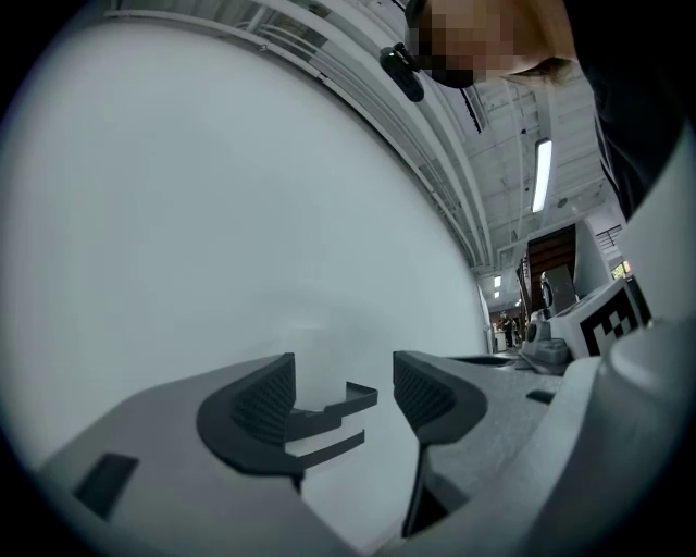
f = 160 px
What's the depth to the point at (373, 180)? Approx. 719 mm.
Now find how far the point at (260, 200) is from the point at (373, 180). Approx. 604 mm.
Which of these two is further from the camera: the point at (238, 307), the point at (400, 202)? The point at (400, 202).
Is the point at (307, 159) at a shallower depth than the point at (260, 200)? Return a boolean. False
